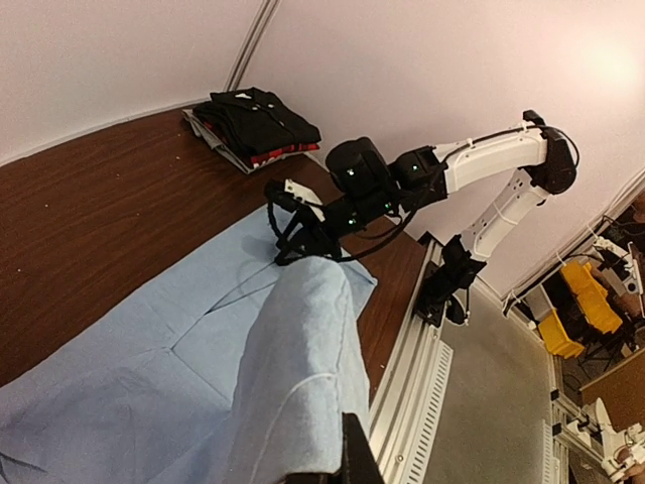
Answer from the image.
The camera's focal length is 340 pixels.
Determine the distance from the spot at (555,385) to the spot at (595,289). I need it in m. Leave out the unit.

0.299

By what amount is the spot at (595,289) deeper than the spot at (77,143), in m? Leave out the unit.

0.291

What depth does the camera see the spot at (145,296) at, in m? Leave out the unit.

0.389

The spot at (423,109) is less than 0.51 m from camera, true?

No.

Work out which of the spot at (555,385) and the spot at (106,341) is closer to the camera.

spot at (106,341)

